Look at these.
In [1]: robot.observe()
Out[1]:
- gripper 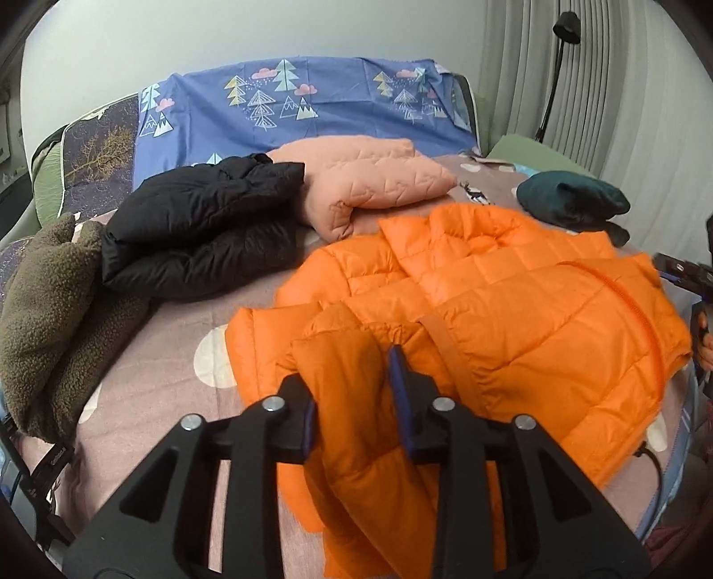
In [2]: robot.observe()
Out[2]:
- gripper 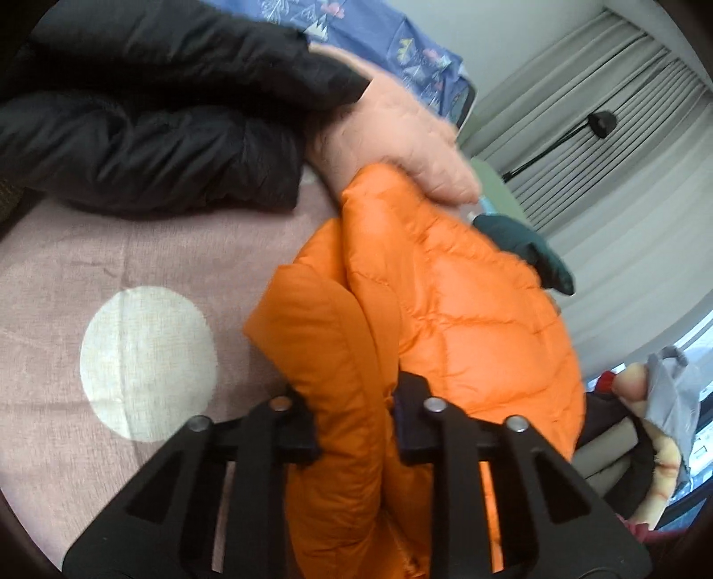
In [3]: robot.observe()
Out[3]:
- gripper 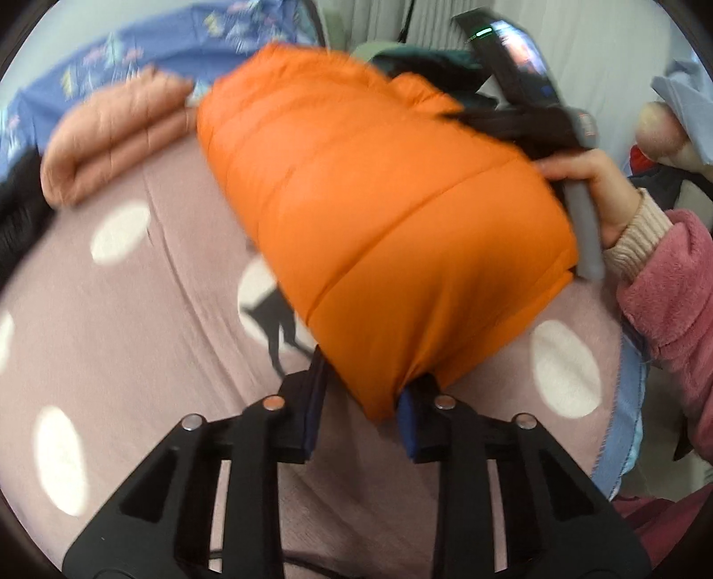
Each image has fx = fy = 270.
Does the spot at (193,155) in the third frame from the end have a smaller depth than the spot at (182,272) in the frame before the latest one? nope
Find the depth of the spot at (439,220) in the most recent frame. roughly 89mm
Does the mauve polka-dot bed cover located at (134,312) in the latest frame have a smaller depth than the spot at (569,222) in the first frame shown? yep
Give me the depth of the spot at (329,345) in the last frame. roughly 101mm
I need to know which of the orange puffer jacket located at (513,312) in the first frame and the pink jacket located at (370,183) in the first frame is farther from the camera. the pink jacket
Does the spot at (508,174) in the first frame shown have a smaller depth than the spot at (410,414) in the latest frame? nope
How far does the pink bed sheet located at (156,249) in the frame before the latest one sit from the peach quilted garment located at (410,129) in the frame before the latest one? roughly 198mm
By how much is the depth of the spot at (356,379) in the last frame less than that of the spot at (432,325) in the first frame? 39mm
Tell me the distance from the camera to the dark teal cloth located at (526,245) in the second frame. roughly 531mm
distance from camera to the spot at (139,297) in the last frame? roughly 121mm
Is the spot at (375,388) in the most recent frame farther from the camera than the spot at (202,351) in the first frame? nope
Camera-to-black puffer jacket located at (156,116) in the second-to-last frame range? roughly 73mm
